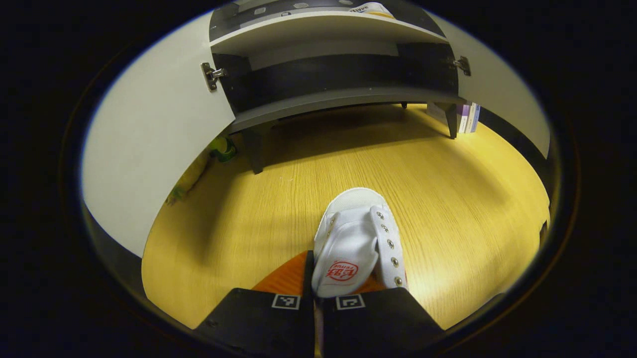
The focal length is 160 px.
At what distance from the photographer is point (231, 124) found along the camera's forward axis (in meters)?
0.207

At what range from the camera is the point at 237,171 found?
327 millimetres

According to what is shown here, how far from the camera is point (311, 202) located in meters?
0.228

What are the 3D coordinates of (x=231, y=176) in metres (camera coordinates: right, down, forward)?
(-0.193, -0.009, 0.317)

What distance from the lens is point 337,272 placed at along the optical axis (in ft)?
0.303

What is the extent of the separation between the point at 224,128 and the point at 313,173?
0.168 m

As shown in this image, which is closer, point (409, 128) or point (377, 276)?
point (377, 276)

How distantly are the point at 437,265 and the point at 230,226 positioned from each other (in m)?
0.298

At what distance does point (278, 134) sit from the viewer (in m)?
0.420

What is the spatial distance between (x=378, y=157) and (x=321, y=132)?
0.171 metres

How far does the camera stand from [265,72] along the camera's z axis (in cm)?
35.2

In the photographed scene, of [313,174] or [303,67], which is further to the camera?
[303,67]

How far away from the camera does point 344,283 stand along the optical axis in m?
0.082

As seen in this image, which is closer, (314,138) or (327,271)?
(327,271)

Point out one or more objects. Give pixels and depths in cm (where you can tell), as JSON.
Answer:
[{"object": "white shoe", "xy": [356, 238]}, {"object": "shoe cabinet", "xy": [328, 97], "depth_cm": 20.3}, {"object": "wooden desk", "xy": [448, 199], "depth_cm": 18.0}]

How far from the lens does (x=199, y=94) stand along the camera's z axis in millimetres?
127

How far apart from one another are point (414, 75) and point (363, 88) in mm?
266

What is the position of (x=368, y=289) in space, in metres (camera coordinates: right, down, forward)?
(0.031, 0.076, 0.072)
